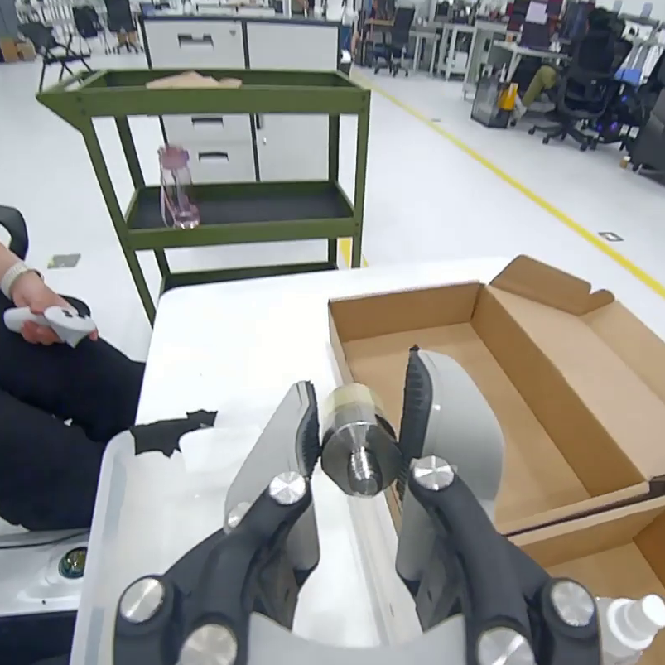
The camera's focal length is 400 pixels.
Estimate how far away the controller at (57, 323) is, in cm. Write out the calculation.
Actual size ≈ 12.6 cm
Edge pixels: (6, 311), (90, 332)
Size in the image = √((90 - 6)² + (332 - 311)²) = 87 px
Distance from the camera = focal length × actual size / size in the image = 400 × 12.6 / 87 = 57.9 cm
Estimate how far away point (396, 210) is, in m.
2.211
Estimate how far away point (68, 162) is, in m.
2.548
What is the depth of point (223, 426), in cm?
43.5
